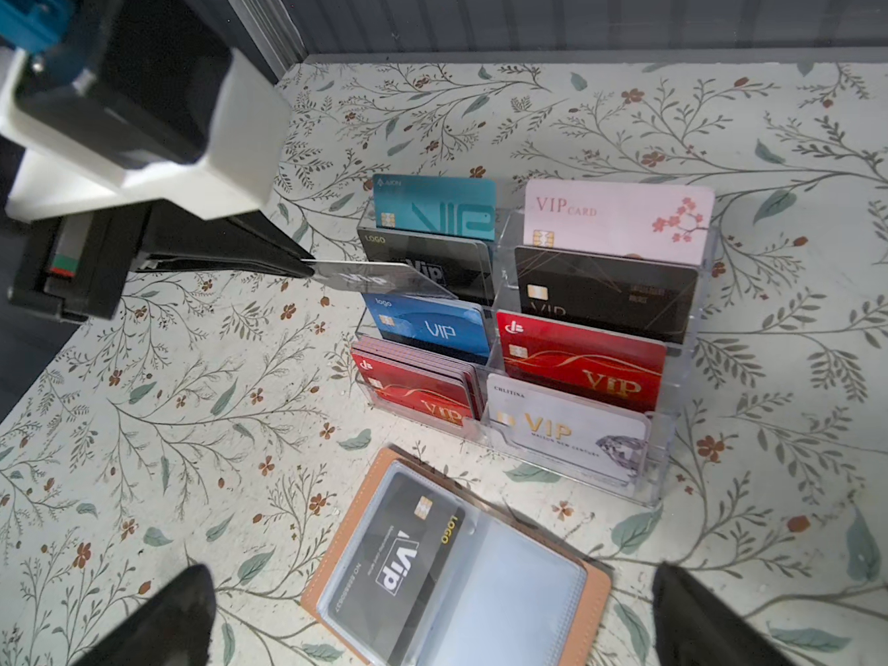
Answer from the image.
Along the direction of approach, how far does the black VIP credit card near (386,587) lie ahead of the tips? -> approx. 11.0 centimetres
Which way is the black VIP credit card near (386,587), left or right of the gripper jaws? -> left
